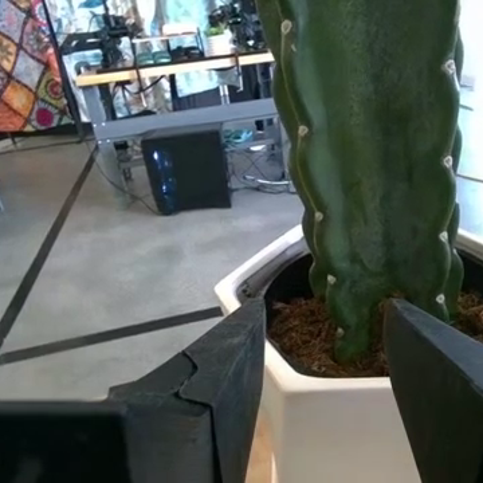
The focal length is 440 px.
Prompt: lateral/vertical alignment correction for the green cactus seen at (366, 52)
Response: 0.014 m to the right and 0.066 m up to line up with the green cactus seen at (366, 52).

Prompt: lateral/vertical alignment correction for the pot seen at (336, 427)
Response: 0.005 m to the right and 0.047 m down to line up with the pot seen at (336, 427).

Prompt: How far ahead of the fingertips is the pot seen at (336, 427), measured along the gripper's pointing direction?
Response: Something like 0.014 m.

Prompt: how far forward along the tool axis is the green cactus seen at (366, 52) relative to the finger tips
Response: Close to 0.048 m.

